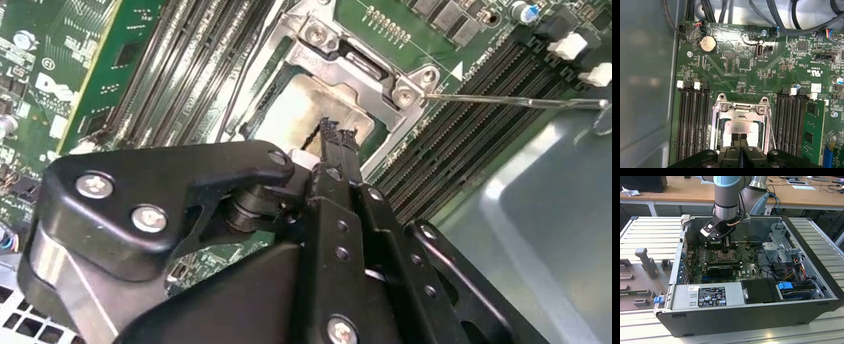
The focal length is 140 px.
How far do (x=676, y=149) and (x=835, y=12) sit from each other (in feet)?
0.878

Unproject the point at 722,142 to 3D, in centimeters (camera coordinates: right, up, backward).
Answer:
(-1.1, -7.2, -17.5)

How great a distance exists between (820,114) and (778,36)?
106 millimetres

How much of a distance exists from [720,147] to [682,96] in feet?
0.265

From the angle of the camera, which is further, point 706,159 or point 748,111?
point 748,111

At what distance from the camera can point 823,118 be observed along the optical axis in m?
0.146

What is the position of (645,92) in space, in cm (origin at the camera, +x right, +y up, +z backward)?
(-7.8, -0.7, -12.5)

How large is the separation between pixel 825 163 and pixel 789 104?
0.089 meters

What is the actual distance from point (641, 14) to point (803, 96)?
189mm

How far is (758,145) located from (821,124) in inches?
2.98

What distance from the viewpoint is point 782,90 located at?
0.177m

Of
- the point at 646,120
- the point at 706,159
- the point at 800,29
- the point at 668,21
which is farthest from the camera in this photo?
the point at 800,29

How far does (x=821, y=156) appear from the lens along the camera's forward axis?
180 mm

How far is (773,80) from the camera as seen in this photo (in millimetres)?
181

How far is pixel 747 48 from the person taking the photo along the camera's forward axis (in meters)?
0.181

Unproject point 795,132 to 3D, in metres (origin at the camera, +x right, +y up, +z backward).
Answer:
(0.083, -0.060, -0.177)

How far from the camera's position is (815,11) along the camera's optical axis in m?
0.194

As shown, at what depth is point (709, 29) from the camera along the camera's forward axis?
0.182m

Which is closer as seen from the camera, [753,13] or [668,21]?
[668,21]

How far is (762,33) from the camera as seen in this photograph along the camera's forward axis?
18.0cm

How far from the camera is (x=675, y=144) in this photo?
0.591ft

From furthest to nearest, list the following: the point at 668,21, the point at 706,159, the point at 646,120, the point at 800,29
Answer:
the point at 800,29, the point at 668,21, the point at 646,120, the point at 706,159
